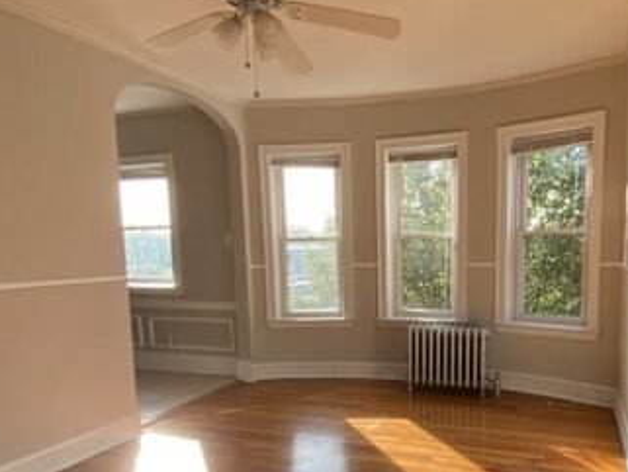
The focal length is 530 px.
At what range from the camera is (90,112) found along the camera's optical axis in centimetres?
360

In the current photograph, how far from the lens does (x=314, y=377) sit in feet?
16.4

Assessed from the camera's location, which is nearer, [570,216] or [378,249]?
[570,216]

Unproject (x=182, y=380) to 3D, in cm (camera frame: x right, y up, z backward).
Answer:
(-121, -139, -512)

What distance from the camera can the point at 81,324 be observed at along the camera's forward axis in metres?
3.44

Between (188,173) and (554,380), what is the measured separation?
386 centimetres

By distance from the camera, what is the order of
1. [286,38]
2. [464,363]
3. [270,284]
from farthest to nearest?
[270,284] → [464,363] → [286,38]

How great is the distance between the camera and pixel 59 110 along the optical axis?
3409 millimetres

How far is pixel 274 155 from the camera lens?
5093mm

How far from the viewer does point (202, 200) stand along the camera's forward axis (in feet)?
17.7

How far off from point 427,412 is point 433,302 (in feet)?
3.85

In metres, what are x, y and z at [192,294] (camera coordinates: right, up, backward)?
(-1.17, -0.62, -5.49)

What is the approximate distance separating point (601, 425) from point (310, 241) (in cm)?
296

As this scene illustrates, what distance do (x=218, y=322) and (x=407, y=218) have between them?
2126 millimetres

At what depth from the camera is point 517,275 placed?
4245 millimetres

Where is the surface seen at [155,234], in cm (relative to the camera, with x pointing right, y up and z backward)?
(-156, -2, -573)

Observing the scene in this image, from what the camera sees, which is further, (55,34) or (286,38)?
(55,34)

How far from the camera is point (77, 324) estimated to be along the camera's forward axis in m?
3.42

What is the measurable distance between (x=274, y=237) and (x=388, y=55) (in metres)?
2.04

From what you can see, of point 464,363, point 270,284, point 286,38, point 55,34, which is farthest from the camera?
point 270,284

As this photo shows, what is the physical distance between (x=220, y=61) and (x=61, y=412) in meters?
2.53

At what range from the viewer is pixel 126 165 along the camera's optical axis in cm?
576
